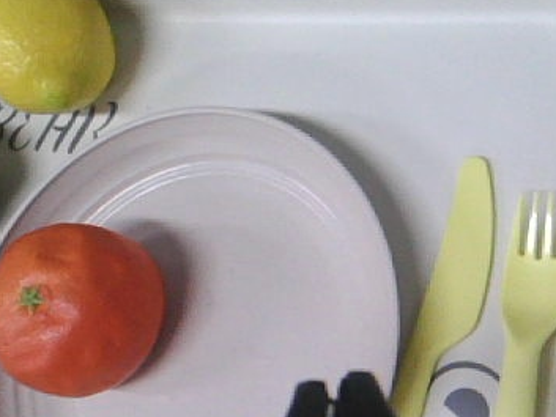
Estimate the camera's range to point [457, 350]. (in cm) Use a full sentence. From the lens, point [457, 350] is about 28.7 cm away.
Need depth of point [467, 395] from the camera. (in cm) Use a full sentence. The z-distance from the camera to point [467, 395] is 28.0 cm.
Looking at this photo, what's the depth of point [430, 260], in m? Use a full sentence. The distance between the lens and point [430, 260] is 0.303 m.
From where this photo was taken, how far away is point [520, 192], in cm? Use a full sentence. Measured from the camera, point [520, 192] is 29.6 cm away.
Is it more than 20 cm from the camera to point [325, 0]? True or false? True
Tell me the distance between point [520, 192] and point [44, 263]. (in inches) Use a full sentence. Point [44, 263] lies at a distance from point [520, 192] of about 7.2 in.
